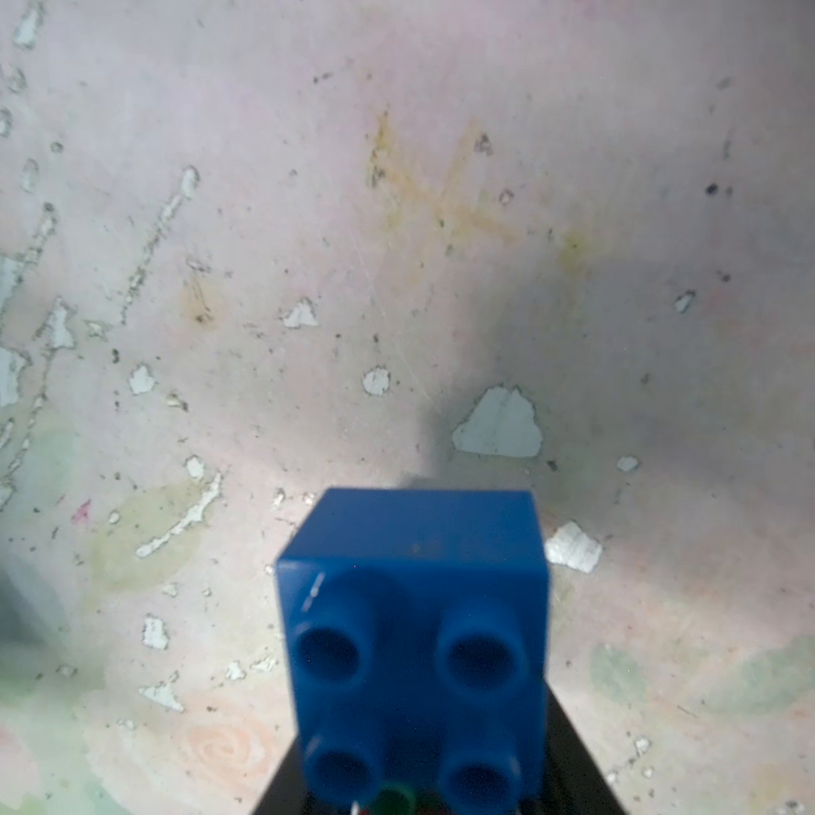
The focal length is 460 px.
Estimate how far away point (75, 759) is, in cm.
17.1
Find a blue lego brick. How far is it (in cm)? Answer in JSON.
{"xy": [424, 691], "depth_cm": 5.9}
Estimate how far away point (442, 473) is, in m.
0.119
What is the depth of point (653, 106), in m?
0.091
